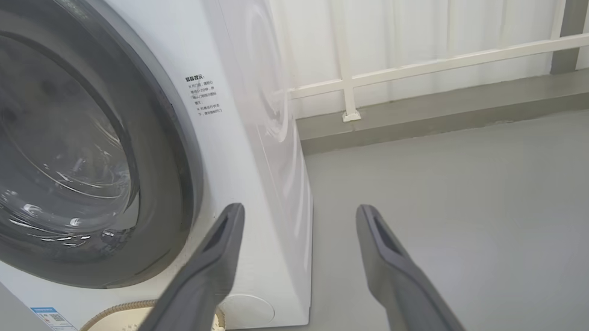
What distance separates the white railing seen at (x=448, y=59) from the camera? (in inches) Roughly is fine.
48 inches.
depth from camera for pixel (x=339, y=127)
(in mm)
1284 millimeters.
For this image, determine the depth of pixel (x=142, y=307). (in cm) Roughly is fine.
54 centimeters.
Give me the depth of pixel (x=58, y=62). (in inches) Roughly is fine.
13 inches.
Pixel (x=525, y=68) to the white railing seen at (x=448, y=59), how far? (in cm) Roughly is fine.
38 centimeters.
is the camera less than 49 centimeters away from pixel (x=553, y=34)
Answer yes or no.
No.
